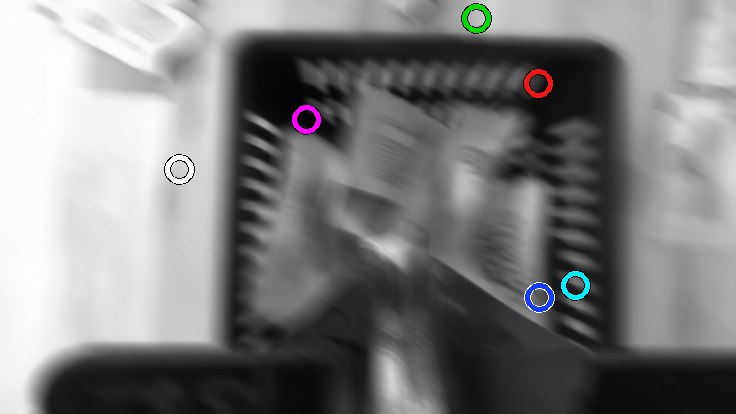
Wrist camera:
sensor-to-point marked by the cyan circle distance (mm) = 119
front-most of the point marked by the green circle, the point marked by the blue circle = point marked by the blue circle
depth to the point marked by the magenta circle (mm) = 143
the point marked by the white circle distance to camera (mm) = 160
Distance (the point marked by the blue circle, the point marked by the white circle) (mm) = 152
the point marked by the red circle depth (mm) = 122
